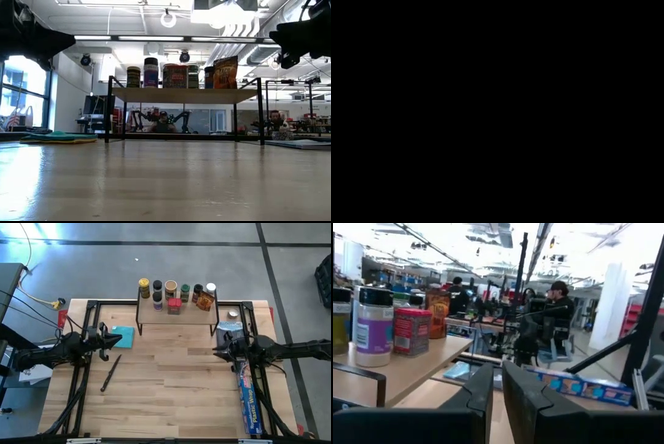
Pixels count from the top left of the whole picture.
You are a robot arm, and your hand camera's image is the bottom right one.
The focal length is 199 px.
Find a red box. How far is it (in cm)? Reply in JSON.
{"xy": [411, 329], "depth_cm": 34.6}
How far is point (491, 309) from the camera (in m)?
2.654
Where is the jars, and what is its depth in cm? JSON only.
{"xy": [374, 324], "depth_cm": 28.3}
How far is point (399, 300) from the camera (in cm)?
42.0
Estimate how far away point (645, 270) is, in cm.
411.3
